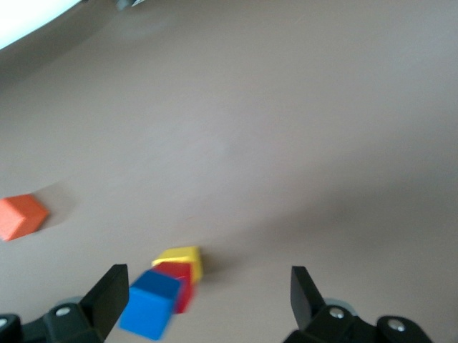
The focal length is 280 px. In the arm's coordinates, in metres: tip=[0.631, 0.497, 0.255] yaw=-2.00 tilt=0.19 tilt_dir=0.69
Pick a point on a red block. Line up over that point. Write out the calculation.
Red block: at (23, 214)
Going straight down, the gripper lands at: (251, 206)
Error right in the image ≈ -0.351 m
Error up in the image ≈ -0.010 m
Image right, in the arm's axes = (cos(yaw), sin(yaw)) = (cos(-2.00), sin(-2.00)) = (-0.416, -0.909)
Image up, in the arm's axes = (-sin(yaw), cos(yaw)) = (0.909, -0.416)
Move = error right × image right + error up × image up = -0.351 × (-0.416, -0.909) + (-0.010) × (0.909, -0.416) = (0.137, 0.323) m
Target = tip + move = (0.631, 0.497) + (0.137, 0.323) = (0.768, 0.820) m
Distance to move = √(0.137² + 0.323²) = 0.351 m
Already lined up (within 0.02 m)? 0.351 ≥ 0.02, so no
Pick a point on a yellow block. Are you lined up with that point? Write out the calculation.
Yellow block: at (184, 254)
Going straight down, the gripper lands at: (251, 206)
Error right in the image ≈ -0.095 m
Error up in the image ≈ -0.067 m
Image right, in the arm's axes = (cos(yaw), sin(yaw)) = (cos(-2.00), sin(-2.00)) = (-0.416, -0.909)
Image up, in the arm's axes = (-sin(yaw), cos(yaw)) = (0.909, -0.416)
Move = error right × image right + error up × image up = -0.095 × (-0.416, -0.909) + (-0.067) × (0.909, -0.416) = (-0.021, 0.114) m
Target = tip + move = (0.631, 0.497) + (-0.021, 0.114) = (0.610, 0.611) m
Distance to move = √((-0.021)² + 0.114²) = 0.116 m
Lined up (within 0.02 m)? 0.116 ≥ 0.02, so no
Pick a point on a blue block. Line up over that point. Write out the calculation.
Blue block: at (153, 294)
Going straight down, the gripper lands at: (251, 206)
Error right in the image ≈ -0.093 m
Error up in the image ≈ -0.073 m
Image right, in the arm's axes = (cos(yaw), sin(yaw)) = (cos(-2.00), sin(-2.00)) = (-0.416, -0.909)
Image up, in the arm's axes = (-sin(yaw), cos(yaw)) = (0.909, -0.416)
Move = error right × image right + error up × image up = -0.093 × (-0.416, -0.909) + (-0.073) × (0.909, -0.416) = (-0.028, 0.115) m
Target = tip + move = (0.631, 0.497) + (-0.028, 0.115) = (0.603, 0.612) m
Distance to move = √((-0.028)² + 0.115²) = 0.118 m
Already lined up (within 0.02 m)? 0.118 ≥ 0.02, so no
